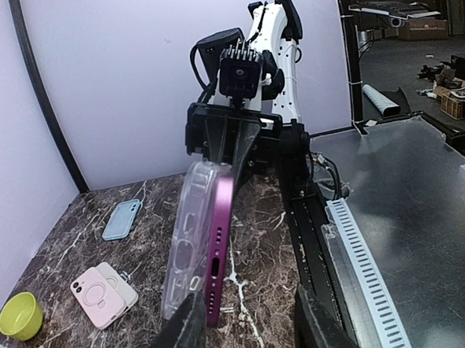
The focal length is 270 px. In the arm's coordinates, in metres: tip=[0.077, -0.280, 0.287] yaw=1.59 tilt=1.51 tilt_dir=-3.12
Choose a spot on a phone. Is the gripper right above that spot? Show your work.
Phone: pixel (221, 238)
Where the gripper would land: below the image
Gap right in the image ≈ -0.007 m
Gap up in the image ≈ 0.017 m
Image right, in the arm's axes = (cos(yaw), sin(yaw)) = (cos(1.59), sin(1.59)) = (-0.019, 1.000)
Image up, in the arm's axes = (-sin(yaw), cos(yaw)) = (-1.000, -0.019)
Move = gap right · image right + gap up · image up = -0.007 · (-0.019, 1.000) + 0.017 · (-1.000, -0.019) = (-0.017, -0.007) m
Goal = tip + move = (0.077, -0.280) + (-0.017, -0.007) = (0.060, -0.287) m
Distance to move = √((-0.017)² + (-0.007)²) = 0.018 m
Lined up (within 0.02 m)? 0.018 < 0.02, so yes
